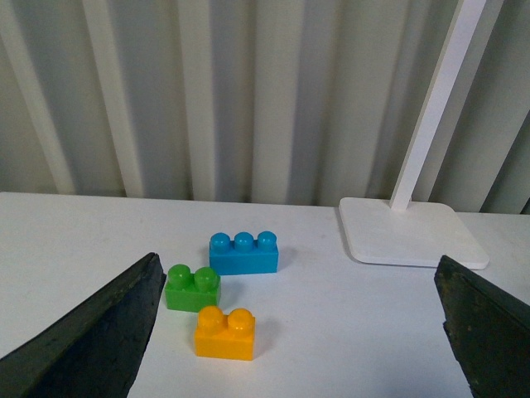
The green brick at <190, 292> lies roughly 32.2 cm from the fingertips.
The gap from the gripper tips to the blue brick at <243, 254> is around 36.2 cm.
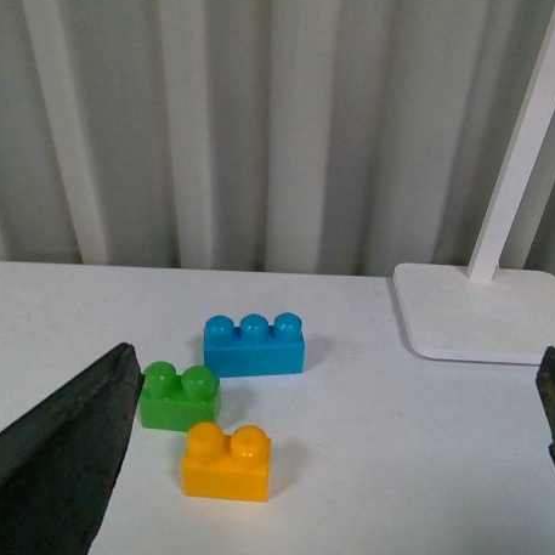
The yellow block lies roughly 28.2 cm from the fingertips.
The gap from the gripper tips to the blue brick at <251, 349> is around 36.4 cm.
